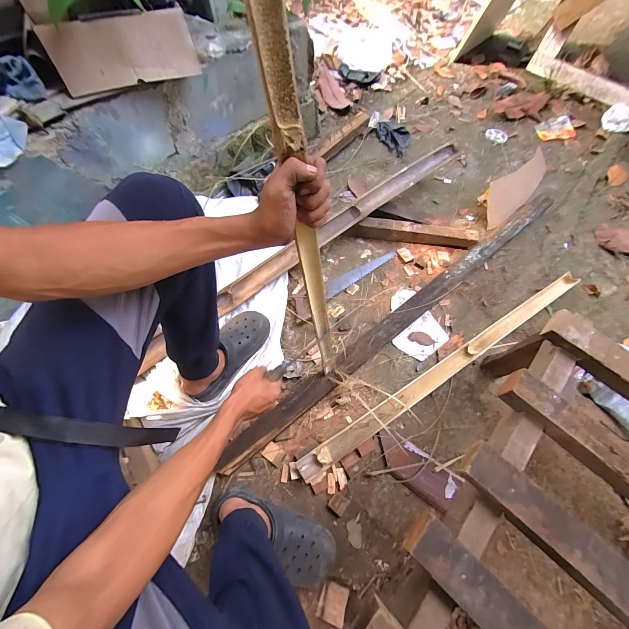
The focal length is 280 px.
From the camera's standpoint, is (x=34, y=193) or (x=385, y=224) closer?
(x=34, y=193)

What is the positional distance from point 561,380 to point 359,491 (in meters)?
0.486

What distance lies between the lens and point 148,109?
783mm

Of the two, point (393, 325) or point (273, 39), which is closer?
point (273, 39)

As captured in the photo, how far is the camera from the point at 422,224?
3.216ft

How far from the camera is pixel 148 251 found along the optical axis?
0.316 metres

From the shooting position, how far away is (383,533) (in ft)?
2.118

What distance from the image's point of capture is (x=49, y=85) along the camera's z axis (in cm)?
66.5

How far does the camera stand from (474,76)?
1.520 m

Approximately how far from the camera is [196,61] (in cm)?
75.4

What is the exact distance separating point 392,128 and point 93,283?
1.403m

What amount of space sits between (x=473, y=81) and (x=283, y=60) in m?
1.850

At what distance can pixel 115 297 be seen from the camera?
35.8 centimetres

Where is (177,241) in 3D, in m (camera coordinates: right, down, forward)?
(-0.159, -0.085, 0.324)

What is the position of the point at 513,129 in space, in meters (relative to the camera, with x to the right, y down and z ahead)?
(0.956, -0.889, 1.340)

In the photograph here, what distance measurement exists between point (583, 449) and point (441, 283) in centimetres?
53.8

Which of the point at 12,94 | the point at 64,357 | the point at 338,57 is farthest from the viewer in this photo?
the point at 338,57

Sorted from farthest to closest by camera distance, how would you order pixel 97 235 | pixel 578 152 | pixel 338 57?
pixel 338 57, pixel 578 152, pixel 97 235

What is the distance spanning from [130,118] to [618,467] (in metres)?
1.270

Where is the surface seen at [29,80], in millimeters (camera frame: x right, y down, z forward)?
(-669, -549, 655)

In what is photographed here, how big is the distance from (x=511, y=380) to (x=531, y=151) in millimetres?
1345

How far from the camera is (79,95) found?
675 millimetres

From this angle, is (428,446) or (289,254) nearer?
(428,446)
